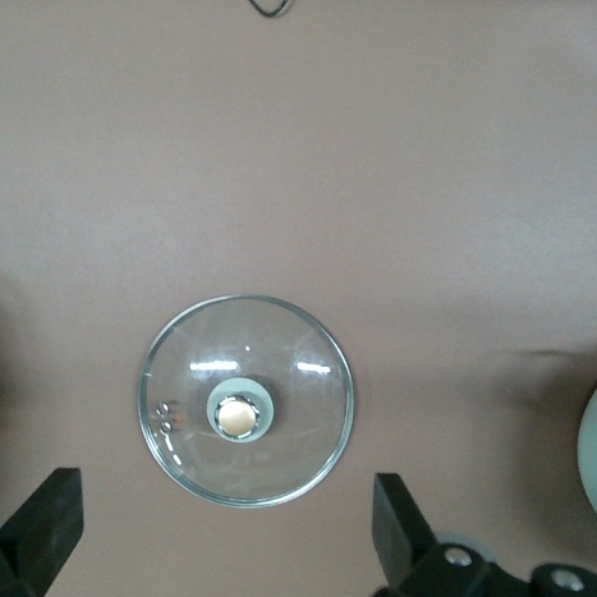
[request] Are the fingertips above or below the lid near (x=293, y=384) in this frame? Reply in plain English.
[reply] The fingertips appear below the lid near (x=293, y=384) in the frame.
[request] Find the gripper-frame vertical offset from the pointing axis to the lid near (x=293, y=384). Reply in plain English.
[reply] The up/down offset of the lid near (x=293, y=384) from the tool axis, in the end effector's frame, is 5.2 cm down.
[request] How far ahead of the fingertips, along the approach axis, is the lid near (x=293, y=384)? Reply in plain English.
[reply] The approach depth from the fingertips to the lid near (x=293, y=384) is about 38.5 cm.
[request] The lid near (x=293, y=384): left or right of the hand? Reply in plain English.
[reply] To center on the lid near (x=293, y=384), the arm must translate right.
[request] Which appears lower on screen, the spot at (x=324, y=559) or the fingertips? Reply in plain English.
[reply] The spot at (x=324, y=559) is lower in the photo.
